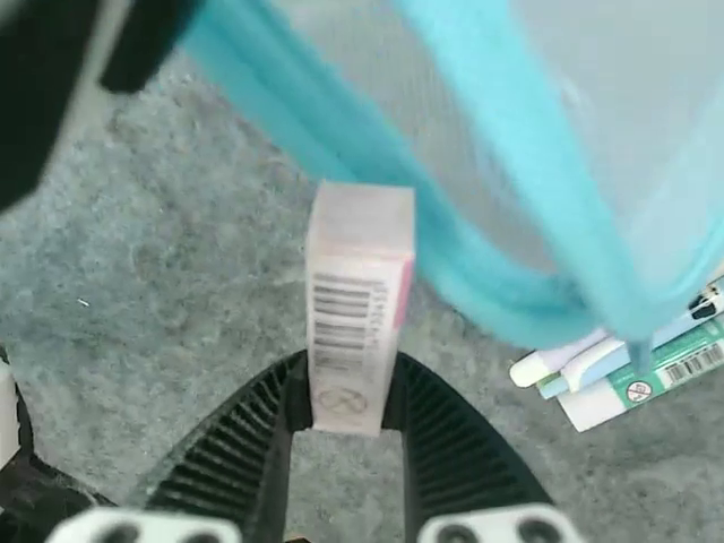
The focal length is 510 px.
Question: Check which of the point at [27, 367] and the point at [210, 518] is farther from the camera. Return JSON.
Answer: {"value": "point at [27, 367]"}

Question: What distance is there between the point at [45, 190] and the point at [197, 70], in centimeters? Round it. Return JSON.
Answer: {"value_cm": 8}

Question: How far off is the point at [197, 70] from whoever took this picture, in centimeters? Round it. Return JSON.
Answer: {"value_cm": 18}

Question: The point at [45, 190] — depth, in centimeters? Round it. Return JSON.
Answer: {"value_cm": 20}

